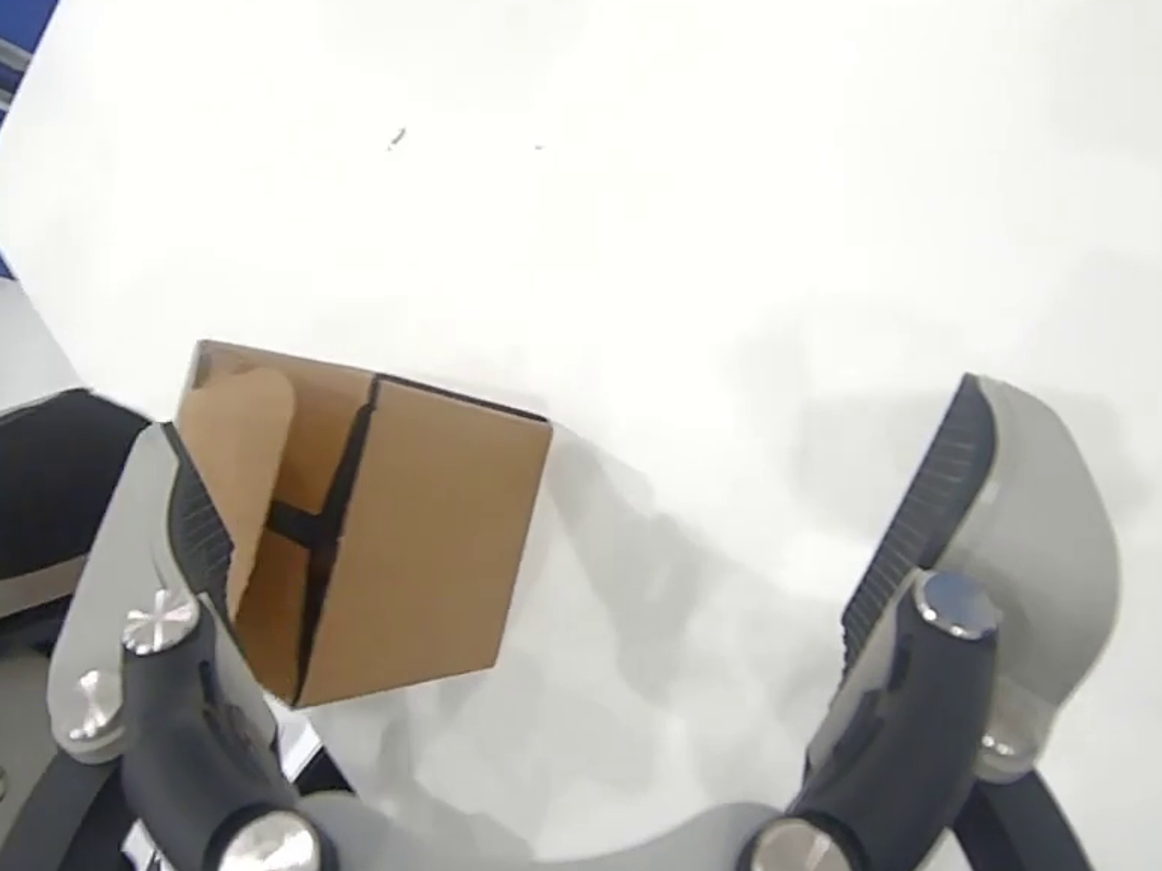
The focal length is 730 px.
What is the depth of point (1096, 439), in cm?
16.4
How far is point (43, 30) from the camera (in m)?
1.060
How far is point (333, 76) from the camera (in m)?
0.349
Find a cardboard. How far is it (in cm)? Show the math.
Position in the image: (373, 507)
Edges: (296, 703), (377, 374)
Size in pixels = sqrt((377 - 296)^2 + (703 - 374)^2) = 339 px
Real size ≈ 8.1 cm
Distance from the camera = focal length * real size / size in pixels = 730 * 8.1 / 339 = 17.4 cm
